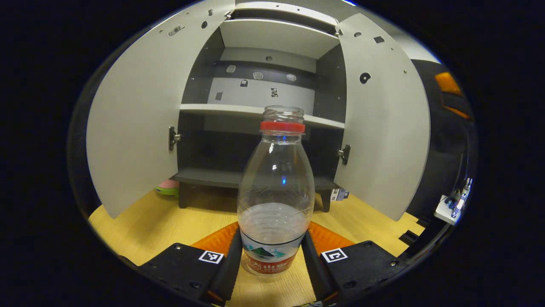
Operator: Is the spot at pixel (x=196, y=65) less than 100 millimeters out from the lens? Reply YES or NO.
Robot: NO.
Operator: Can you tell if the spot at pixel (x=269, y=170) is closer to the camera than the spot at pixel (x=367, y=190)? Reply YES or NO.
Robot: YES.
Operator: How far apart, point to point, are the spot at pixel (x=269, y=170) and the spot at pixel (x=367, y=190)? Answer in mm. Number only.
Robot: 279
Operator: Please identify which of the spot at pixel (x=278, y=96) and the spot at pixel (x=201, y=71) is nearest the camera.
Robot: spot at pixel (x=201, y=71)
